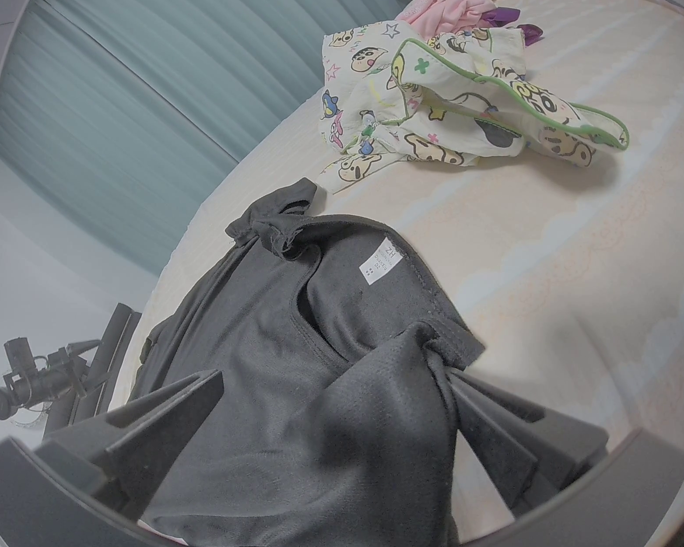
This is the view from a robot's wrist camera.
Question: Estimate the real-world distance between the spot at [282, 136] and the spot at [285, 167].
Answer: 40.2 cm

Question: Estimate the real-world distance between the spot at [354, 191] and the spot at [214, 217].
Answer: 61.5 cm

Question: Estimate the real-world distance between the spot at [450, 116] and the spot at [437, 142].
Answer: 2.1 cm

Question: What's the depth of the spot at [354, 191] in this frame?
Answer: 22.7 cm

Question: How far away from the viewer does the spot at [282, 136] sit?
Answer: 71.9 cm

Question: Please report the distance between the lens and the spot at [450, 116].
Answer: 13.0 cm

Question: Depth estimate for the spot at [437, 142], please.
Answer: 14.2 cm

